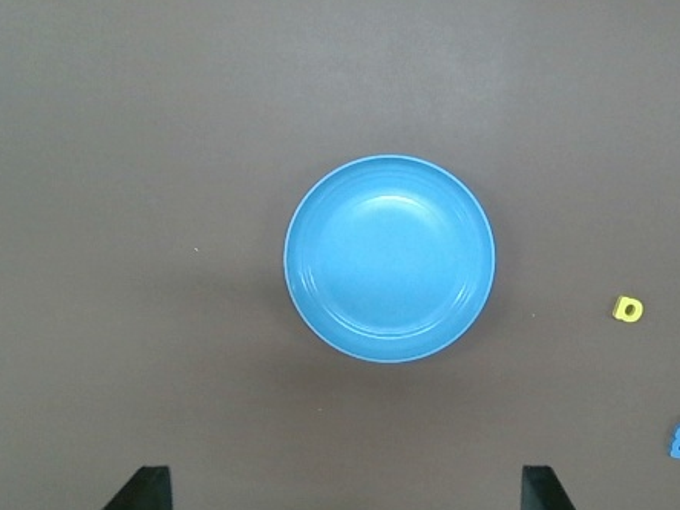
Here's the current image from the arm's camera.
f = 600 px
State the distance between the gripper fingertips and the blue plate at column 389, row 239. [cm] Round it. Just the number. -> 41
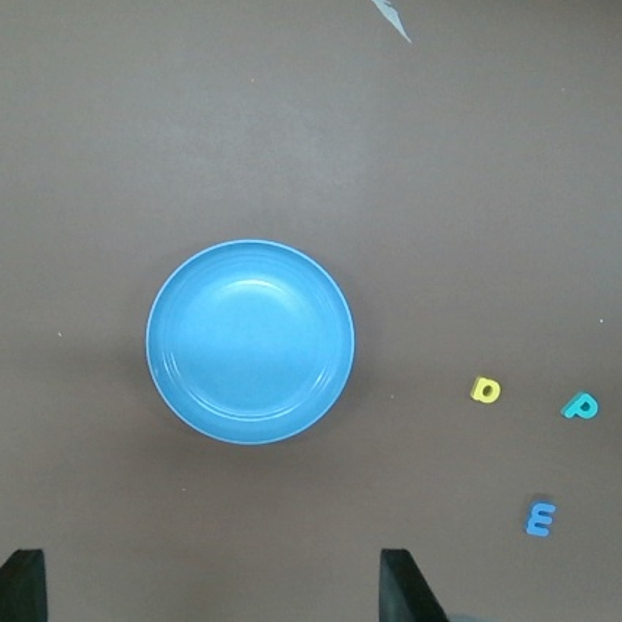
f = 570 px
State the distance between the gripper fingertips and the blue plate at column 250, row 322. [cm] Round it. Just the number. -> 40
